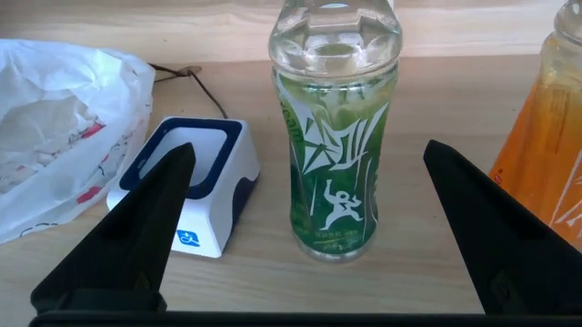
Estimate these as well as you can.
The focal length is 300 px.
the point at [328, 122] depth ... 14.5 centimetres
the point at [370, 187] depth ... 19.7 centimetres
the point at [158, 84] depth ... 51.9 centimetres
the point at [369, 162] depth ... 17.6 centimetres
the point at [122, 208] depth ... 8.2 centimetres
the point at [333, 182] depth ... 17.8 centimetres
